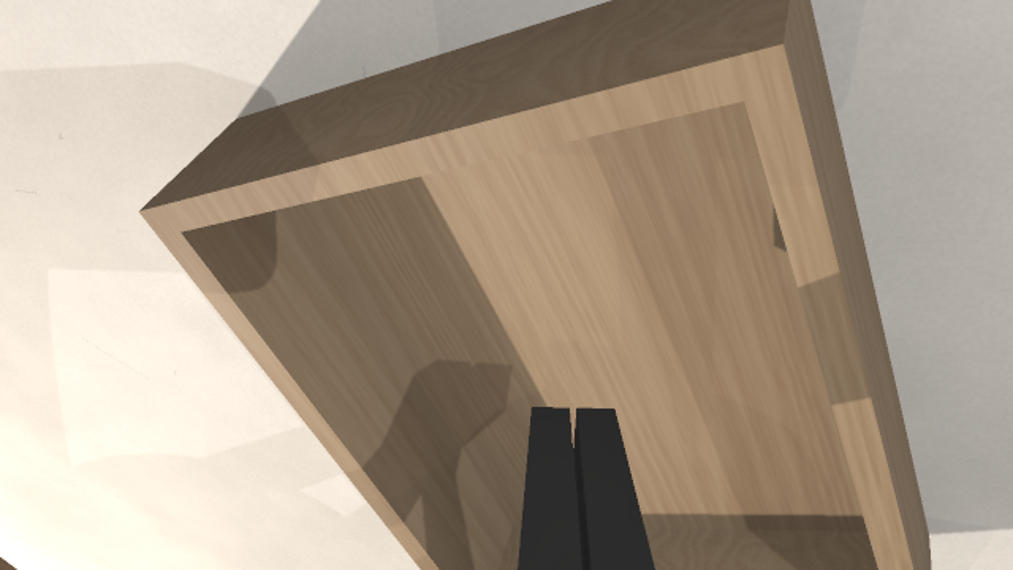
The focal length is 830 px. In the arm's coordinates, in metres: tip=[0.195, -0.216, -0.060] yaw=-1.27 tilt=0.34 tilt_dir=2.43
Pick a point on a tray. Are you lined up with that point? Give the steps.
Tray: pixel (573, 284)
Where the gripper would land: (611, 309)
Error right in the image ~ -0.007 m
Error up in the image ~ 0.003 m
Image right, in the arm's axes = (cos(yaw), sin(yaw)) = (cos(-1.27), sin(-1.27)) = (0.296, -0.955)
Image up, in the arm's axes = (-sin(yaw), cos(yaw)) = (0.955, 0.296)
Move = error right * image right + error up * image up = -0.007 * (0.296, -0.955) + 0.003 * (0.955, 0.296) = (0.001, 0.008) m
Target = tip + move = (0.195, -0.216) + (0.001, 0.008) = (0.196, -0.208) m
Length of the move = sqrt(0.001**2 + 0.008**2) = 0.008 m
Lined up (within 0.02 m)? 0.008 < 0.02, so yes
